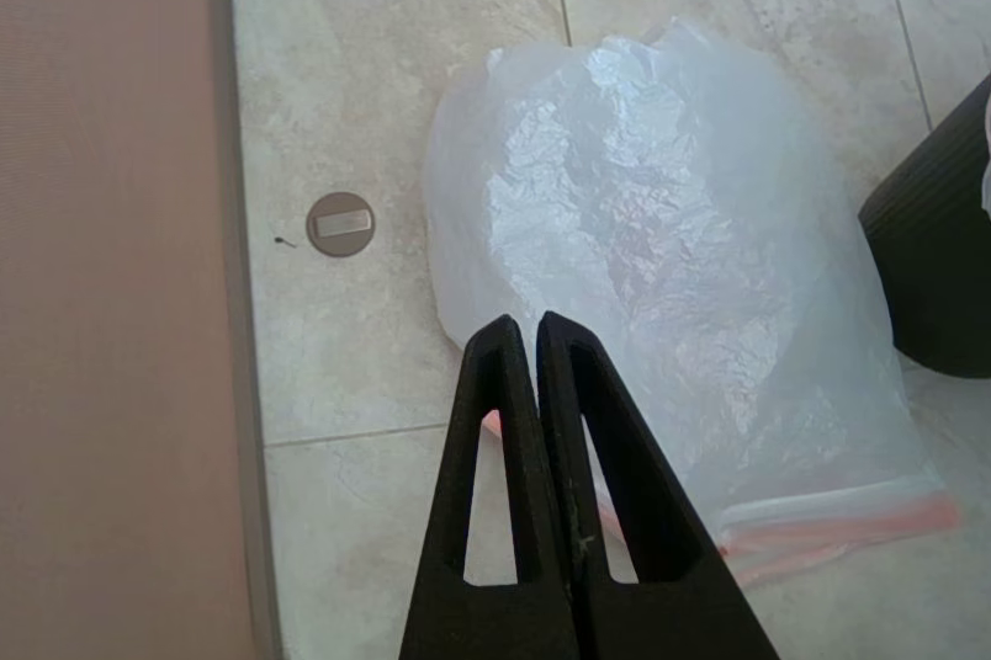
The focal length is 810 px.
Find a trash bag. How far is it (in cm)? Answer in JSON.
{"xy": [641, 208], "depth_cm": 53.9}
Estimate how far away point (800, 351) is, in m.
0.56
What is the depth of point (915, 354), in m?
0.66
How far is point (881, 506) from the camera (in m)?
0.62
